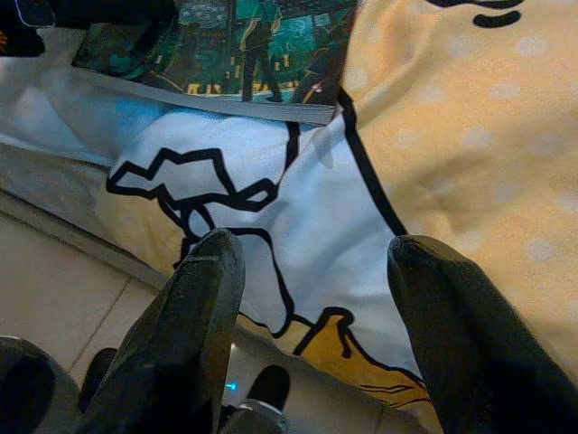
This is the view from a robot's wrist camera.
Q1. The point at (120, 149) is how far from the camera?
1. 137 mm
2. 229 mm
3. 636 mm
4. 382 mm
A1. 2. 229 mm

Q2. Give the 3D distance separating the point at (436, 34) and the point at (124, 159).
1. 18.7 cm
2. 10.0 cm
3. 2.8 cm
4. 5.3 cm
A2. 1. 18.7 cm

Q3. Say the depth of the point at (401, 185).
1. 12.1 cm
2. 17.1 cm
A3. 2. 17.1 cm

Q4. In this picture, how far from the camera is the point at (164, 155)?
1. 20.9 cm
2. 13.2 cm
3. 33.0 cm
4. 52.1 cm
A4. 1. 20.9 cm

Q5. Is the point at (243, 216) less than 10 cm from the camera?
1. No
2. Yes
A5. 1. No

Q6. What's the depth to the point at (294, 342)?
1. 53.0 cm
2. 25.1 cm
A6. 2. 25.1 cm

